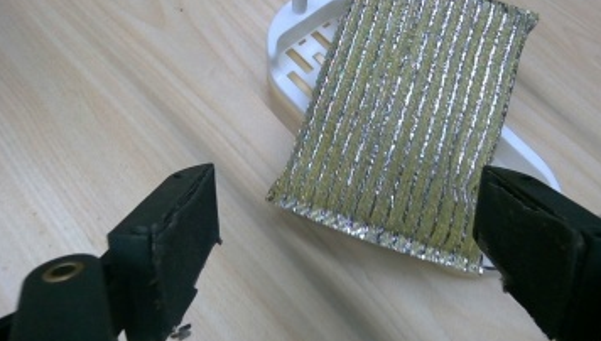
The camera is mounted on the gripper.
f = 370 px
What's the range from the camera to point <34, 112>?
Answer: 18.9 cm
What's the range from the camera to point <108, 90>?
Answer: 19.3 cm
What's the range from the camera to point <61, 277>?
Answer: 6.2 cm
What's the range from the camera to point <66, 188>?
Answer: 17.5 cm
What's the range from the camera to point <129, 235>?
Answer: 6.4 cm
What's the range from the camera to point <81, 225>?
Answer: 17.0 cm
